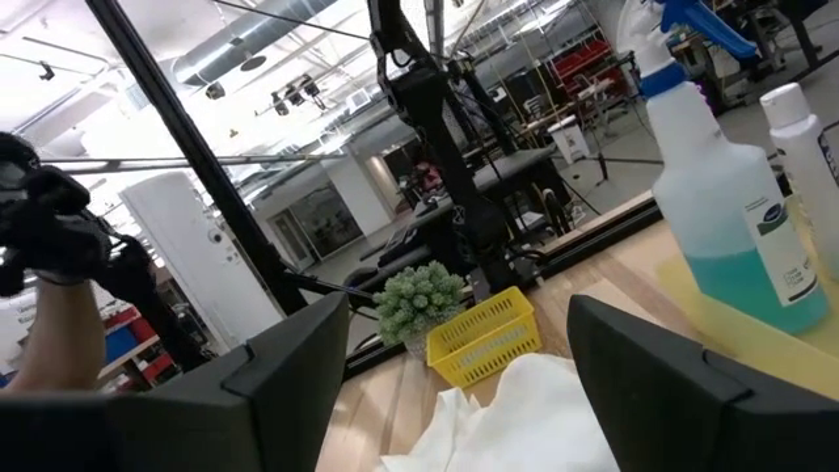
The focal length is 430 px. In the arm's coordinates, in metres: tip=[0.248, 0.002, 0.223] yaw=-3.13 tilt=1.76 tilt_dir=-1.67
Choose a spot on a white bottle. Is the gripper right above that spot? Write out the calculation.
White bottle: pixel (806, 137)
Where the gripper would land: below the image
Offset right in the image ~ 0.302 m
Offset up in the image ~ 0.254 m
Image right, in the arm's axes = (cos(yaw), sin(yaw)) = (cos(-3.13), sin(-3.13)) = (-1.000, -0.012)
Image up, in the arm's axes = (-sin(yaw), cos(yaw)) = (0.012, -1.000)
Move = offset right * image right + offset up * image up = 0.302 * (-1.000, -0.012) + 0.254 * (0.012, -1.000) = (-0.299, -0.258) m
Goal = tip + move = (0.248, 0.002) + (-0.299, -0.258) = (-0.051, -0.256) m
Length of the move = sqrt((-0.299)**2 + (-0.258)**2) = 0.395 m
Lined up (within 0.02 m)? 0.395 >= 0.02, so no
